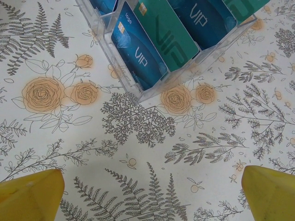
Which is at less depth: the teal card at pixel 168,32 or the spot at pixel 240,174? Should be the teal card at pixel 168,32.
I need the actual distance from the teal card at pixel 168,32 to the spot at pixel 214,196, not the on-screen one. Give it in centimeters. Looks like 17.9 cm.
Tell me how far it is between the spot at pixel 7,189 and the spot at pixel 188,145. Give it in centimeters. Approximately 16.9 cm.
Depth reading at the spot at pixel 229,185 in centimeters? 20.4 cm or so.
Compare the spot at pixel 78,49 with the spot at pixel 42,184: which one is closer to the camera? Should be the spot at pixel 42,184.
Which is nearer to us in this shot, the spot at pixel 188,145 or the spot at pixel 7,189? That would be the spot at pixel 7,189.
